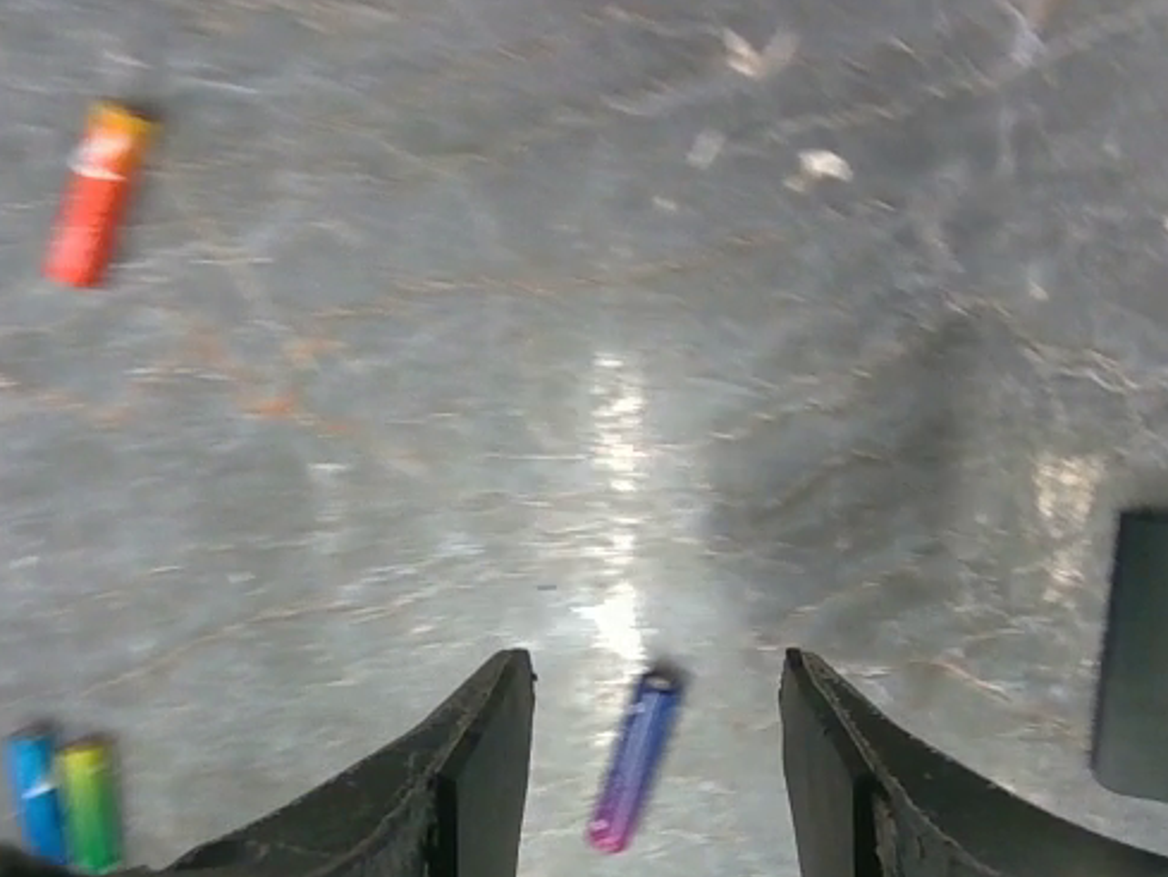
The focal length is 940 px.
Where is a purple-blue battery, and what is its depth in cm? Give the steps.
Position in the image: (658, 691)
Endpoints: (604, 852), (668, 664)
Apparent size = √((668 − 604)² + (852 − 664)²) = 199 px
Actual size ≈ 4.6 cm
Depth = focal length × actual size ÷ apparent size = 940 × 4.6 ÷ 199 = 21.7 cm
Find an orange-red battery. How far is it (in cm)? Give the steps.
Position in the image: (111, 151)
Endpoints: (67, 283), (123, 108)
Apparent size = √((123 − 67)² + (283 − 108)²) = 184 px
Actual size ≈ 4.2 cm
Depth = focal length × actual size ÷ apparent size = 940 × 4.2 ÷ 184 = 21.5 cm
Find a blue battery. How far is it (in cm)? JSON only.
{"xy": [32, 749], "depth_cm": 25.4}
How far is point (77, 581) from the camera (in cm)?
24.6
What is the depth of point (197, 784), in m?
0.252
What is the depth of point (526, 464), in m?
0.207
